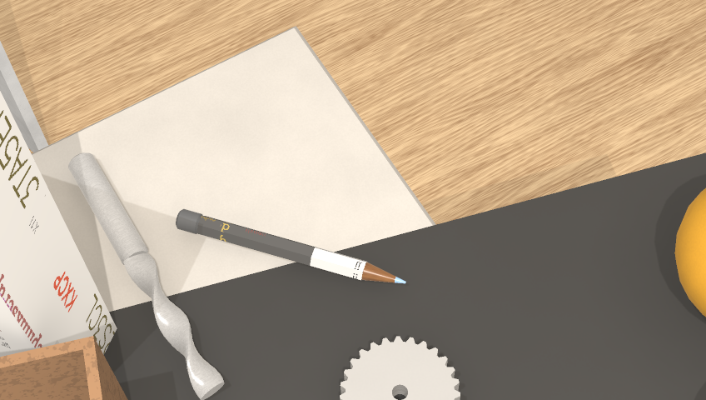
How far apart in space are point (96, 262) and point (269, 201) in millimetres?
78

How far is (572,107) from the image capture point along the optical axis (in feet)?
5.157

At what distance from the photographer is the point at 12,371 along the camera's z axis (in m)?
0.431

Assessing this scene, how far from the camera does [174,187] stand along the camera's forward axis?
21.50 inches

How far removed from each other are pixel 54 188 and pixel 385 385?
6.85 inches

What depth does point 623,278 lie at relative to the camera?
518mm

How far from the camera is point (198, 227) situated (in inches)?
20.75

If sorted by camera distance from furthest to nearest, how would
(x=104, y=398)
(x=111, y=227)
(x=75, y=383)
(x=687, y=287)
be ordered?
(x=111, y=227), (x=687, y=287), (x=75, y=383), (x=104, y=398)

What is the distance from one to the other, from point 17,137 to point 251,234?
0.159 m

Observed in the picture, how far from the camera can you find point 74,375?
44.6 cm

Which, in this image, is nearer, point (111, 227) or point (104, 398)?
point (104, 398)

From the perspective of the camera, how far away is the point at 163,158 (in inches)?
21.78

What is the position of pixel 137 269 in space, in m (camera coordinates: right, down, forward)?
(-0.089, 0.029, 0.518)

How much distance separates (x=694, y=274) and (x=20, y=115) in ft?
3.680

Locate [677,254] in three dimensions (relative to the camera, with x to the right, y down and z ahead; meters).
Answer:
(0.127, 0.021, 0.490)

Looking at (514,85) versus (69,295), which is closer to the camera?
(69,295)

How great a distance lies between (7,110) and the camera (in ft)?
1.209

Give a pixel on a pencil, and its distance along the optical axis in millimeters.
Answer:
(281, 247), 520 millimeters
